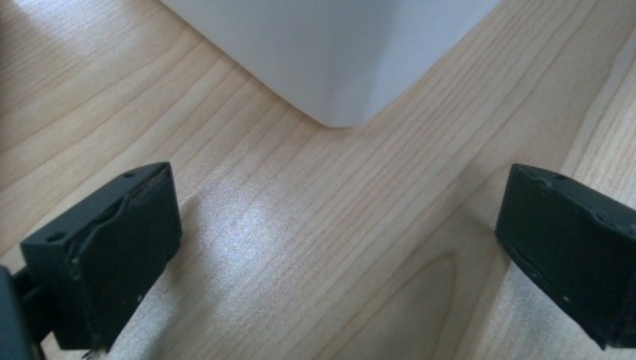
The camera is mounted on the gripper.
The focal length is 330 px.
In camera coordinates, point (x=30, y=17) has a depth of 13 centimeters.
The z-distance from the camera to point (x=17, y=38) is 13 centimeters.
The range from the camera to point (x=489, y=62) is 13 centimeters.
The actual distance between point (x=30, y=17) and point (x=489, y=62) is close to 18 centimeters.
